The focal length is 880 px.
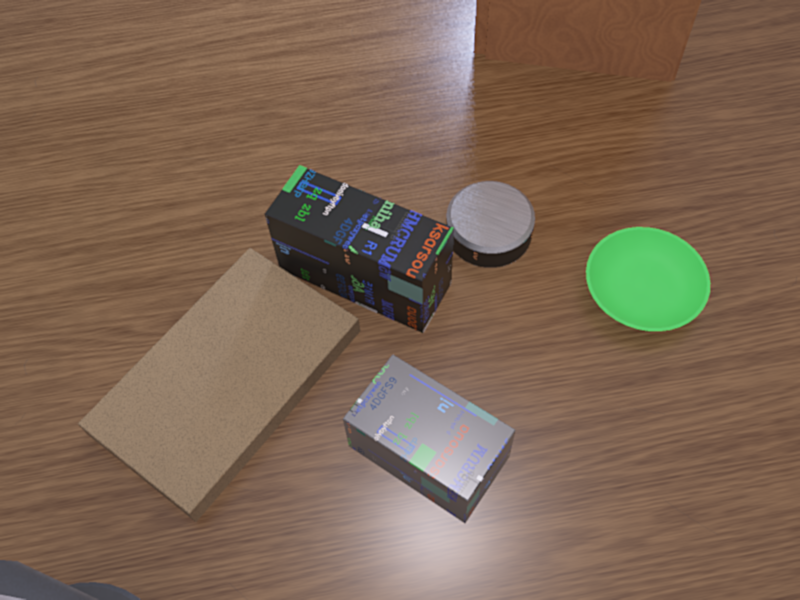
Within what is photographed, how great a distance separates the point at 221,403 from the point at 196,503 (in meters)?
0.089

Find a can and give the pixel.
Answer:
(490, 224)

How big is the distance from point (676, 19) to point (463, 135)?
245 millimetres

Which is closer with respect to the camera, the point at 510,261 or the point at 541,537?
the point at 541,537

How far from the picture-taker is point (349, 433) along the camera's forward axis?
73.0 centimetres

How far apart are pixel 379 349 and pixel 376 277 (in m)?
0.077

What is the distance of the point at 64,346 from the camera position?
2.698ft

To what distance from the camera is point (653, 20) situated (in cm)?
90.0

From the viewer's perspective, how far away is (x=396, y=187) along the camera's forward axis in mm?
905

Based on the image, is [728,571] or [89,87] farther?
[89,87]

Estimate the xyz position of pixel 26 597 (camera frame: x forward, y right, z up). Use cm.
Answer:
(57.8, -24.7, -19.7)

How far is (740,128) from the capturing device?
0.930 meters

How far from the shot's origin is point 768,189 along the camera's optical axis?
889 millimetres

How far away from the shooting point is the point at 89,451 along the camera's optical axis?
76.9 centimetres

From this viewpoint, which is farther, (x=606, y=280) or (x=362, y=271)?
(x=606, y=280)

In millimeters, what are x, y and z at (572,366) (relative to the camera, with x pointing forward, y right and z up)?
(797, 157, -61)

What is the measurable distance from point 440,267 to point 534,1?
32.9 cm

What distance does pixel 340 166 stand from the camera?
3.020 ft
